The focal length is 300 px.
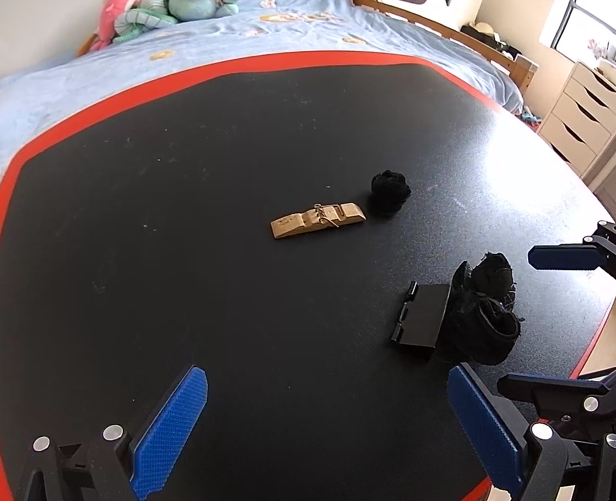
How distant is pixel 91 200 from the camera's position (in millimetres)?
192

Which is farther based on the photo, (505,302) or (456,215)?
(456,215)

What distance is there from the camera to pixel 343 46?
644 millimetres

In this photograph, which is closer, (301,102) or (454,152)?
(454,152)

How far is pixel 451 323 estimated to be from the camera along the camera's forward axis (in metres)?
0.14

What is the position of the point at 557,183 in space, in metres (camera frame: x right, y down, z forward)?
(0.308, -0.097, 0.272)

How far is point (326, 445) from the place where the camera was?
11.4 cm

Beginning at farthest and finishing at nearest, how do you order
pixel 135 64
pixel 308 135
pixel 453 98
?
pixel 135 64, pixel 453 98, pixel 308 135

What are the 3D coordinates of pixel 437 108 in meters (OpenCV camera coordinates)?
(0.157, -0.184, 0.321)

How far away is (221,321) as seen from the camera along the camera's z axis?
14.7cm

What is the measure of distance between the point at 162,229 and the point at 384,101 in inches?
10.67

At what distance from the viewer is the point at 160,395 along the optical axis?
0.12 meters

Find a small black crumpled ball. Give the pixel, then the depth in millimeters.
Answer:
[389,193], 191 millimeters

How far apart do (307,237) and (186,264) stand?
2.91 inches

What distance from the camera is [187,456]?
0.10 metres

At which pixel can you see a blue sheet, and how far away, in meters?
(208, 44), 0.618 meters

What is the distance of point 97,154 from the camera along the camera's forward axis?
8.99 inches

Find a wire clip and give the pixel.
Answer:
(317, 219)

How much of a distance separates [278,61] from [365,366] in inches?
16.04

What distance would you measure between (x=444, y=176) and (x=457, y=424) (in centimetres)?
19.6
